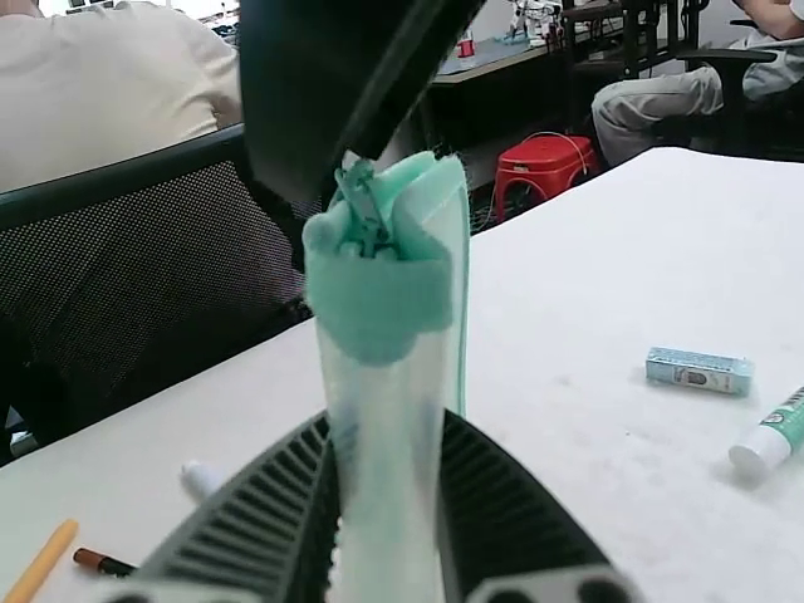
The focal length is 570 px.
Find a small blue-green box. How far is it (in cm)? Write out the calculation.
Position in the image: (719, 373)
Endpoints: (696, 388), (701, 354)
Apparent span = sqrt((701 - 696)^2 + (388 - 354)^2) = 34 px
True span: about 2.0 cm
Depth = focal length * true span / apparent span = 570 * 2.0 / 34 = 33.5 cm
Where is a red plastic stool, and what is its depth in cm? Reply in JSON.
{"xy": [540, 170], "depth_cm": 196.9}
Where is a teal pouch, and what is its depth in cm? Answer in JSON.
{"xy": [390, 308], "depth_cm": 10.5}
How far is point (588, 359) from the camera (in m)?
0.386
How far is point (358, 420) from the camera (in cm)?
11.6
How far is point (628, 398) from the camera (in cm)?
34.5
